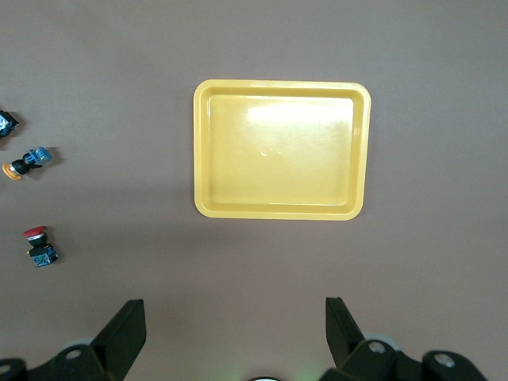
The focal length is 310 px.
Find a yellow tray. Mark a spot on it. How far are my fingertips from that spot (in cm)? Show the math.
Where the fingertips would meet: at (235, 303), depth ≈ 16.4 cm
Yellow tray: at (281, 144), depth ≈ 61.5 cm
Forward = object depth − fingertip depth = 61.5 − 16.4 = 45.1 cm
Right of the fingertips ≈ 6.2 cm
Down from the fingertips ≈ -15.4 cm
Straight-line distance = √(forward² + right² + down²) = √(45.1² + 6.2² + (-15.4)²) = 48.1 cm
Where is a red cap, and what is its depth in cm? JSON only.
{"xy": [34, 232], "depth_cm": 62.8}
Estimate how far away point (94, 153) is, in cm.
62.3
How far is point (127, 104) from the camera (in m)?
0.61
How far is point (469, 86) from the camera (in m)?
0.59
